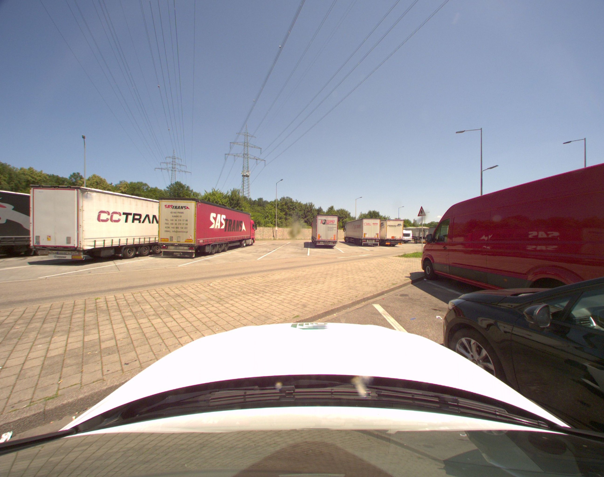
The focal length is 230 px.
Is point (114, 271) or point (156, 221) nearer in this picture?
point (114, 271)

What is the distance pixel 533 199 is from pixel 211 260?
15.1 metres

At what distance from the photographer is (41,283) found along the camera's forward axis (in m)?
7.79

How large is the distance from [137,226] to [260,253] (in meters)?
8.84

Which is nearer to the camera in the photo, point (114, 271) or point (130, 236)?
point (114, 271)

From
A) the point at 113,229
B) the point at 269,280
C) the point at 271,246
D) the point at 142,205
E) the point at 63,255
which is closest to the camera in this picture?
the point at 269,280

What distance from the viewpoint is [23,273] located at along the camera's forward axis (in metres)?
9.69

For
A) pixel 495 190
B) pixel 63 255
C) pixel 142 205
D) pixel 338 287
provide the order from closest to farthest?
pixel 495 190, pixel 338 287, pixel 63 255, pixel 142 205

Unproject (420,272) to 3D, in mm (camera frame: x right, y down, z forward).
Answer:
(4493, 1383, 8896)

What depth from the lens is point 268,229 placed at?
4804cm

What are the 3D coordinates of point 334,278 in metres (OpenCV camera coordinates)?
(0.95, 1.38, 7.66)

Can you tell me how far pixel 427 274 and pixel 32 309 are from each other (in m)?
10.4

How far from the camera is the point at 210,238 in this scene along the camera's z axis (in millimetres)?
17238

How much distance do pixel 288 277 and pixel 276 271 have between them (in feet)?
5.45

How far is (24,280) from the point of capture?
8377 millimetres

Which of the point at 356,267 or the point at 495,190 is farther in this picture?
the point at 356,267

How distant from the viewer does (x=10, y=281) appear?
8.40m

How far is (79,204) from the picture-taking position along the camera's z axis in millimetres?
11409

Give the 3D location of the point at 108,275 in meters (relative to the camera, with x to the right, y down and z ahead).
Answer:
(-8.36, 1.58, 9.53)

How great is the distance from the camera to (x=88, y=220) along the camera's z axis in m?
11.8

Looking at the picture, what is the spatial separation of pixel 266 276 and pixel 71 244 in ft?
36.5

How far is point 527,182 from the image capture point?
4.24m

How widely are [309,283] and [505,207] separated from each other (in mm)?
4940
